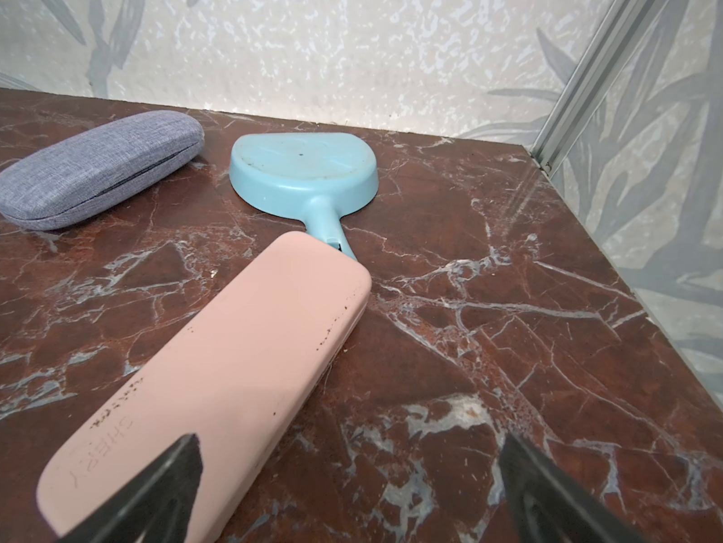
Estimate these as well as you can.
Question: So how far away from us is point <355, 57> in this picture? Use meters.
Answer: 0.374

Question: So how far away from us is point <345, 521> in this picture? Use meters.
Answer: 0.141

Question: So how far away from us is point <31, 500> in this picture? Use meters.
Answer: 0.126

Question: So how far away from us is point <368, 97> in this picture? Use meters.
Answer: 0.404

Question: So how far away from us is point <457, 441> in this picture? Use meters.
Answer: 0.171

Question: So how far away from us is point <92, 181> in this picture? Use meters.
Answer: 0.214

